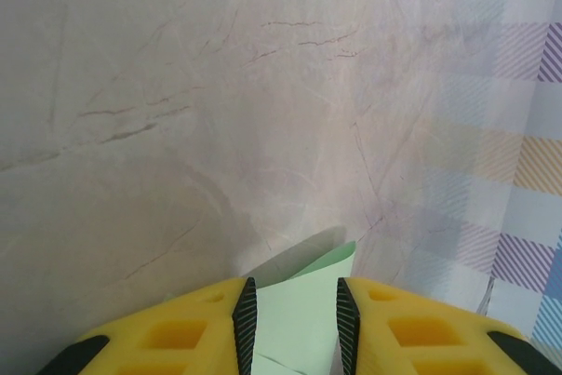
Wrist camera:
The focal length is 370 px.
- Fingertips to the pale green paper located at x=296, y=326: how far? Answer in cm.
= 4
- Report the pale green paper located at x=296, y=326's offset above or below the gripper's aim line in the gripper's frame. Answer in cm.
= down 3
